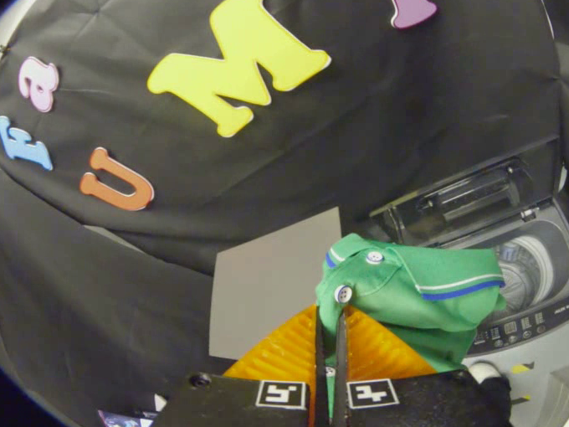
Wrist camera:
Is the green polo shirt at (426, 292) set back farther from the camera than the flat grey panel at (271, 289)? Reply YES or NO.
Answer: NO
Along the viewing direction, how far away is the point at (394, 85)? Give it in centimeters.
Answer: I'd say 54.6 centimeters.
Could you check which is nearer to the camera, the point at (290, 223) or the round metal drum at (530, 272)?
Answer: The round metal drum at (530, 272) is in front.
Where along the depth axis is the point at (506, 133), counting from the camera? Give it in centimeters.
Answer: 59.5 centimeters, roughly.
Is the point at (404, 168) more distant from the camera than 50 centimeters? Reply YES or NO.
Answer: YES
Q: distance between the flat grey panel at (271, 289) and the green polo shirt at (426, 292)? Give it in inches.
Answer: roughly 16.1 inches
